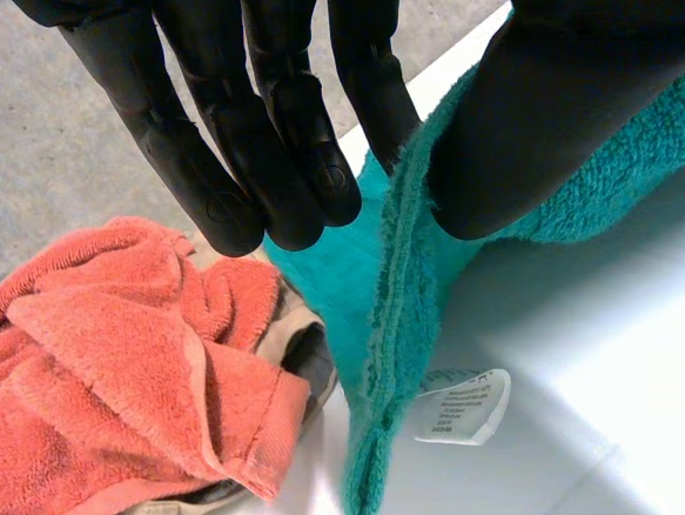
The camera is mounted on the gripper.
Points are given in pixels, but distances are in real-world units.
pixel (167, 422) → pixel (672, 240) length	22.6 centimetres
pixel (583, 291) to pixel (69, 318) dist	24.6 centimetres
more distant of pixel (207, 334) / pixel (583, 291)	pixel (207, 334)
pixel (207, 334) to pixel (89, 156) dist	40.9 centimetres
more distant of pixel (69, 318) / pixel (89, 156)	pixel (89, 156)
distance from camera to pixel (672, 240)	19.2 centimetres
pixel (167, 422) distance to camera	19.2 centimetres
